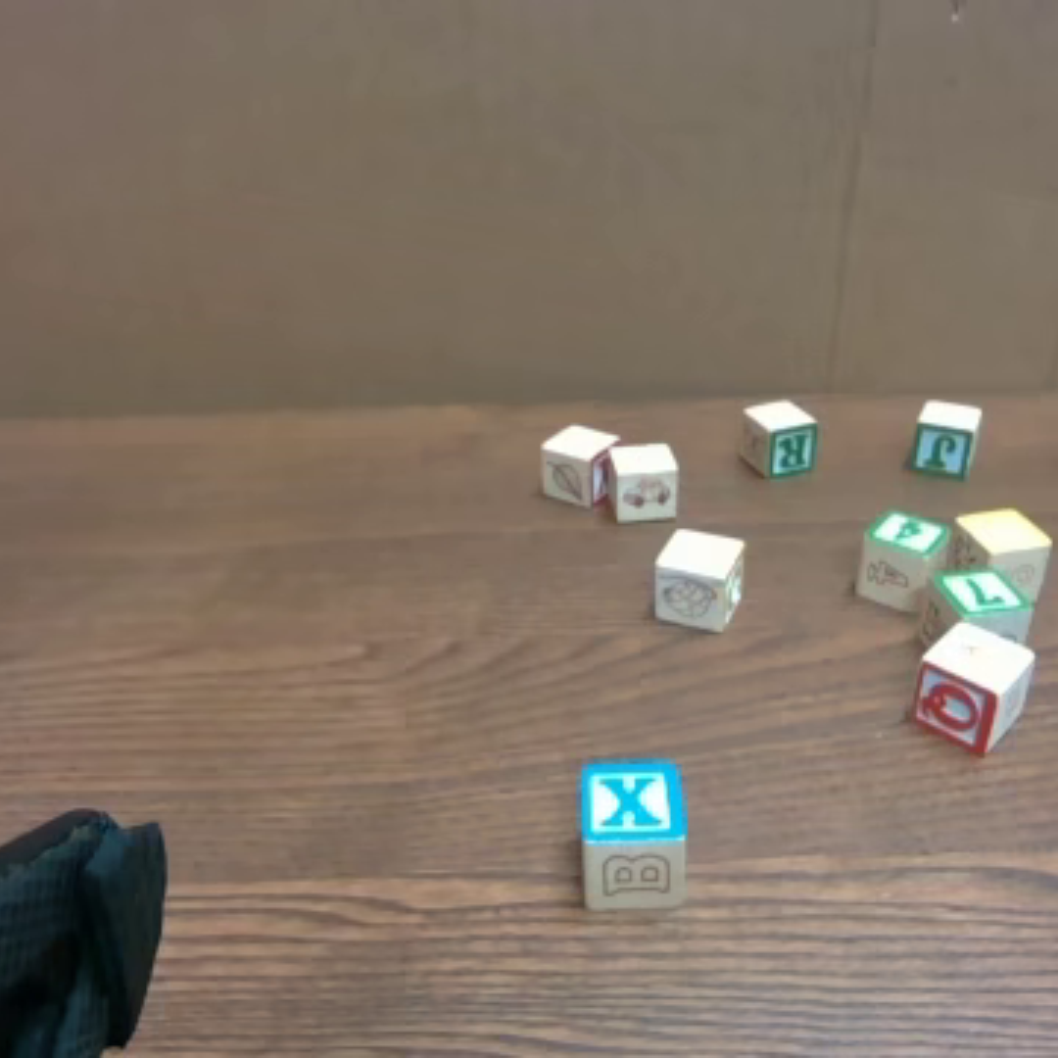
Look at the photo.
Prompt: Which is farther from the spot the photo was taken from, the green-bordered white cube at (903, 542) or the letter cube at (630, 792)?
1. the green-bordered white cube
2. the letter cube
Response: 1.

